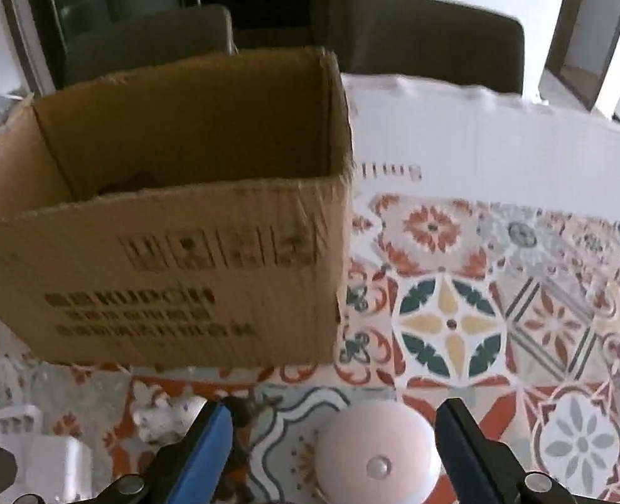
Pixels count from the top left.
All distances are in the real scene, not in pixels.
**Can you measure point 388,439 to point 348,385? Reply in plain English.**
I'd say 0.060 m.

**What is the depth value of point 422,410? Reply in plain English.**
About 0.223 m.

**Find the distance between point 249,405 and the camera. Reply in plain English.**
Estimated at 0.224 m.

